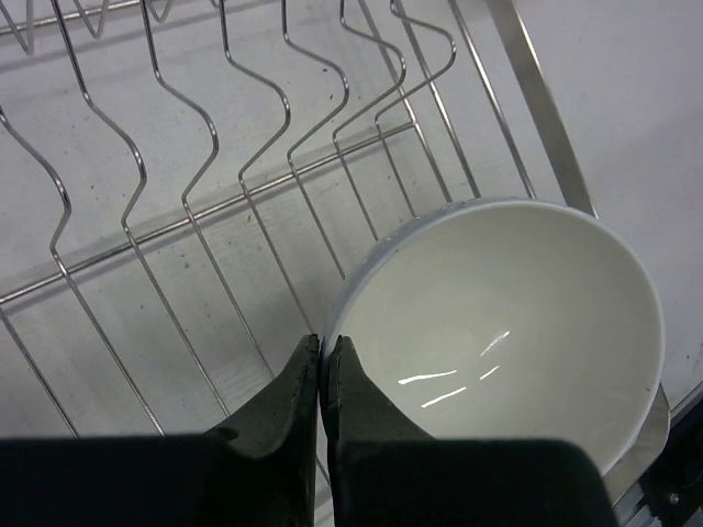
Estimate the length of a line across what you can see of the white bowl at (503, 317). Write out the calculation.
Physical size ≈ 11.6 cm
Edges: (346, 289), (662, 356)
Apparent size = √((662 − 346)² + (356 − 289)²) = 323 px
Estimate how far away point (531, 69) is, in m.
0.199
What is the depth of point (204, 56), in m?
0.246
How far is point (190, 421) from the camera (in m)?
0.238
